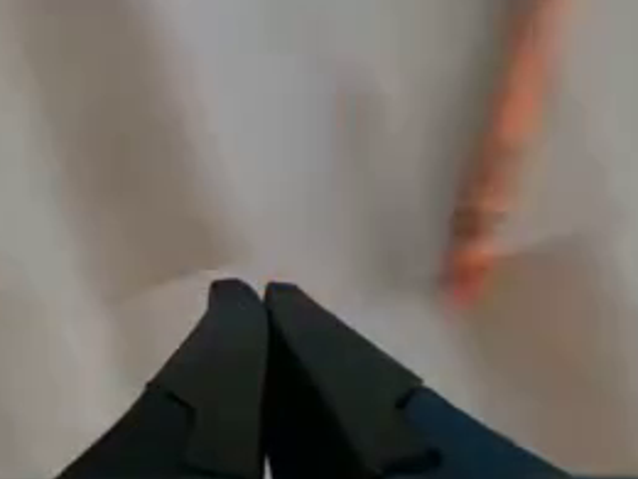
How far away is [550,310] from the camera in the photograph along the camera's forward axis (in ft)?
0.655

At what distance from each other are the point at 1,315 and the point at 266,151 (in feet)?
0.286

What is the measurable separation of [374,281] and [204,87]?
65 millimetres

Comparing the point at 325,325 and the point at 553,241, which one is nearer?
the point at 325,325

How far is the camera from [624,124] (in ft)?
0.636

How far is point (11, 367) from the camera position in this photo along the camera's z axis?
214 mm

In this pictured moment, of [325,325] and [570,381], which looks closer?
[325,325]

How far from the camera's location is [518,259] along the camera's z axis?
0.653ft

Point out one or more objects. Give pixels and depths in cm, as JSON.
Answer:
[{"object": "orange crayon", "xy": [509, 104], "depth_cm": 19.5}]

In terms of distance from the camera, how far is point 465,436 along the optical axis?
0.069m

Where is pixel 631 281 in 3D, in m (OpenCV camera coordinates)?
(0.071, 0.009, 0.197)

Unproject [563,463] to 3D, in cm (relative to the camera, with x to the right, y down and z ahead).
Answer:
(5.6, 5.2, 20.3)

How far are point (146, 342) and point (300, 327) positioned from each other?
0.420ft

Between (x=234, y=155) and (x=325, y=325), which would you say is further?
(x=234, y=155)

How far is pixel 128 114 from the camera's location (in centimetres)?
20.4

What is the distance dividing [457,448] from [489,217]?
0.137 m

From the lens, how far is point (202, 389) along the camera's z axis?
0.239ft

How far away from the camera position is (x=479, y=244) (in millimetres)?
199
